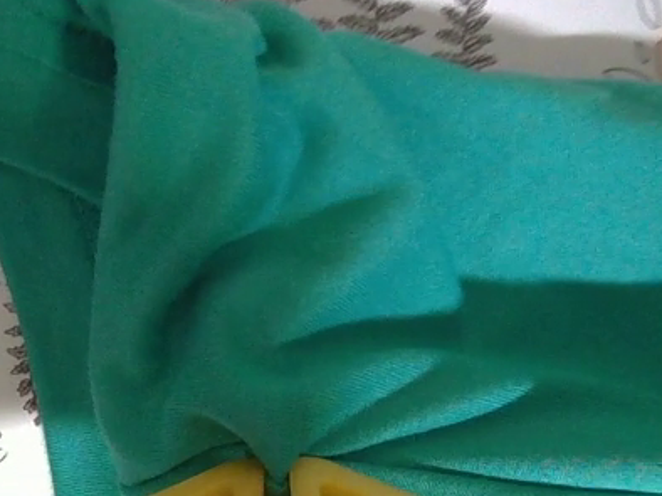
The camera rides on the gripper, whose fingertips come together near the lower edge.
How far is the teal cloth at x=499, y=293 beyond where the jaws currently end, along the gripper axis? [centimetres] Roughly is fine. Number only.
3
Must the jaws be moved left so they line up with the teal cloth? Yes or no?
no
